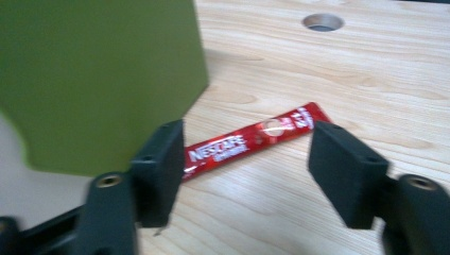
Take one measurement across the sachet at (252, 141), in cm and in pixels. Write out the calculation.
Real span ≈ 1.9 cm
Opposite edges: (247, 127), (256, 151)
Apparent span = √((256 − 247)² + (151 − 127)²) = 26 px
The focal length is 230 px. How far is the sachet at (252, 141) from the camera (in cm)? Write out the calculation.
Depth = focal length × real span ÷ apparent span = 230 × 1.9 ÷ 26 = 16.8 cm
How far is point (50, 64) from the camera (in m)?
0.10
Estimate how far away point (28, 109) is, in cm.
9.7
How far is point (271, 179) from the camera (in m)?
0.16
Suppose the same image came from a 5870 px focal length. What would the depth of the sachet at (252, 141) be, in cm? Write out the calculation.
Depth = focal length × real span ÷ apparent span = 5870 × 1.9 ÷ 26 = 429.0 cm
